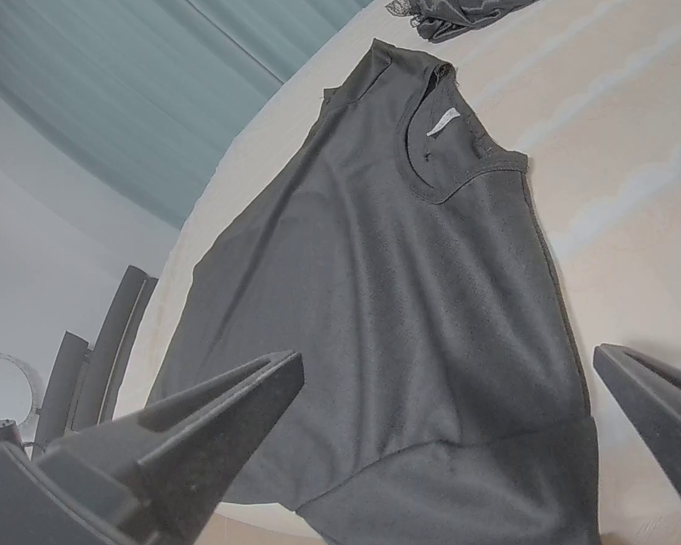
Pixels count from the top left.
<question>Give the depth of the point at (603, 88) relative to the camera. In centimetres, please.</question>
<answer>11.8 centimetres</answer>
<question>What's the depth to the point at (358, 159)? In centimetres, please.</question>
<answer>29.9 centimetres</answer>
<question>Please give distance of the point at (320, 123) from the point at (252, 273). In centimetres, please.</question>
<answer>22.0 centimetres</answer>
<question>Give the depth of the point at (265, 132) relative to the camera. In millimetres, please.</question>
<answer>901 millimetres</answer>
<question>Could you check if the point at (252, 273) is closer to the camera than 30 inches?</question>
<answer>yes</answer>
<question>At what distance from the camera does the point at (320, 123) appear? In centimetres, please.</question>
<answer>42.4 centimetres</answer>
